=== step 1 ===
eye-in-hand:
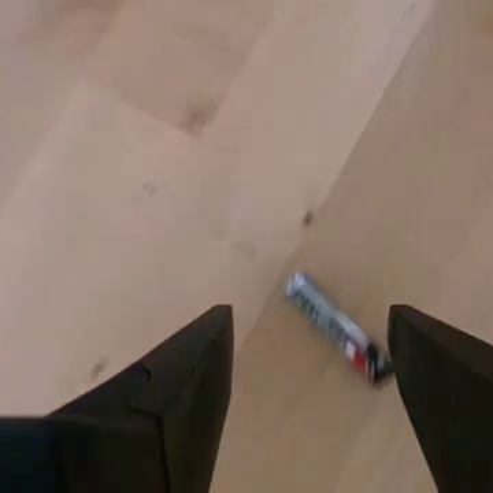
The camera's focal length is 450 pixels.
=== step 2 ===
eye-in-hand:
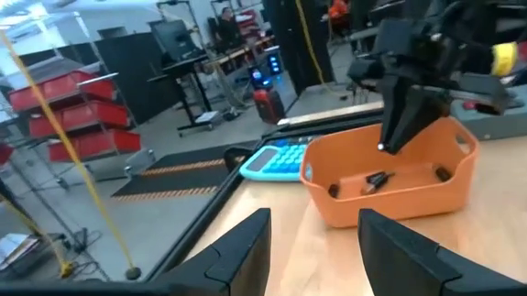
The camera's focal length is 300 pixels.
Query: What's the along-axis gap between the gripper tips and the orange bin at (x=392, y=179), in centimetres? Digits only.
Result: 31.3
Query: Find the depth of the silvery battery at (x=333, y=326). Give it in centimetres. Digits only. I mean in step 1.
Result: 15.4
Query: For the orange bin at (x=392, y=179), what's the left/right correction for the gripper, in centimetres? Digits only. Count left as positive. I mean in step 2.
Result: -13.6
